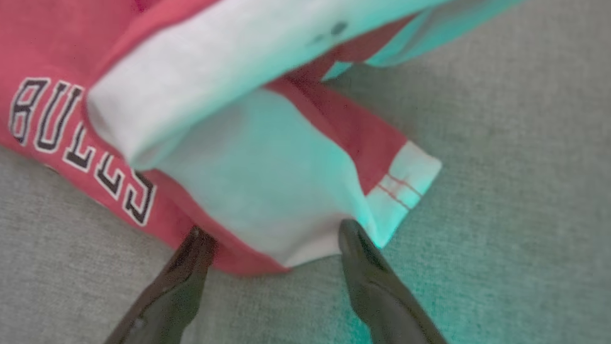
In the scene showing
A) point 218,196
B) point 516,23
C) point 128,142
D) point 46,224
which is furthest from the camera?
point 516,23

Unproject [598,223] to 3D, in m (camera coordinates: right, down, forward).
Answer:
(0.096, 0.017, 0.108)

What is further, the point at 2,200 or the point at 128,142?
the point at 2,200

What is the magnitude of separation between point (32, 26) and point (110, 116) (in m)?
0.082

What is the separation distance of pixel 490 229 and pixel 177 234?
10.3 centimetres

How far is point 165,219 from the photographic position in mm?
95

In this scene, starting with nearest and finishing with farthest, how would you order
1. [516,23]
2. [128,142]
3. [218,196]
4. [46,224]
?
[128,142] < [218,196] < [46,224] < [516,23]

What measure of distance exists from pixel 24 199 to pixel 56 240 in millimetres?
23

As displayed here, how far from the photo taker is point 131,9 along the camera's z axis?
0.346 feet

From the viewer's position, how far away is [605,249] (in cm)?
10.4

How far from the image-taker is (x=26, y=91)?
96 millimetres

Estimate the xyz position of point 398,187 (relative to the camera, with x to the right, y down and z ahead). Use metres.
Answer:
(0.031, 0.006, 0.109)

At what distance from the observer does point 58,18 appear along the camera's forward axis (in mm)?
102

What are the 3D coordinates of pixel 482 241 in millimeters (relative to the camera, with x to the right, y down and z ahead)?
(57, 23, 105)

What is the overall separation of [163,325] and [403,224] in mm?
79

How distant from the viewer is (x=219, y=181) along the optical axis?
0.248 feet

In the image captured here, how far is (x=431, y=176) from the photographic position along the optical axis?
0.112 meters

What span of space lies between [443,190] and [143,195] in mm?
100

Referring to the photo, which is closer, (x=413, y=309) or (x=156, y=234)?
(x=413, y=309)

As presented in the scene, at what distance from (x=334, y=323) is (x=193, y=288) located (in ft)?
0.148

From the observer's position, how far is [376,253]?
0.088 m

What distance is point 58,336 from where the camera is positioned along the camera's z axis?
0.286ft

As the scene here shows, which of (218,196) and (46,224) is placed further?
(46,224)
